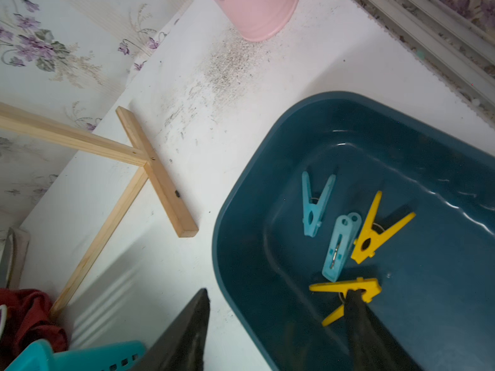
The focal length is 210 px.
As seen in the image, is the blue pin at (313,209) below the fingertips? Nope.
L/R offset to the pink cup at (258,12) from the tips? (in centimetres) 2.2 cm left, approximately.
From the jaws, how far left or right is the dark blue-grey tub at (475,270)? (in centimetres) That's 13.6 cm right.
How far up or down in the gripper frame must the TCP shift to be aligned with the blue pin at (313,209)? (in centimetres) It's 2.1 cm down in the gripper's frame.
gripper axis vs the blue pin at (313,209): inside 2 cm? nope
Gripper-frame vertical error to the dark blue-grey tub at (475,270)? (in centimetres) The gripper should go 2.8 cm down.
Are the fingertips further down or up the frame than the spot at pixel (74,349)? In the frame, the fingertips appear further up.
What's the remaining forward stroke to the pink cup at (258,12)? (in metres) 0.247 m along the approach axis.
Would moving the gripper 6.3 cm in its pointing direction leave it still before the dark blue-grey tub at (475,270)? nope
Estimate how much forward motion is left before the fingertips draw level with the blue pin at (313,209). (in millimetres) About 99 mm.
